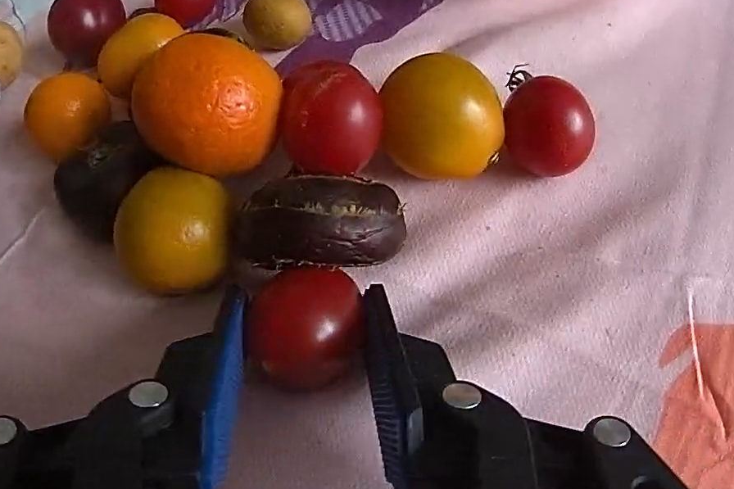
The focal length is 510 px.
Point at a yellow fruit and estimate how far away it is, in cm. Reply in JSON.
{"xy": [173, 223], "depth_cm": 12.5}
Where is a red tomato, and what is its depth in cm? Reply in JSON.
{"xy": [305, 319], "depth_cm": 10.7}
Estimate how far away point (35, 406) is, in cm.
12.2
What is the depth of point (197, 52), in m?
0.130
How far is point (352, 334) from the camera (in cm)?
10.9
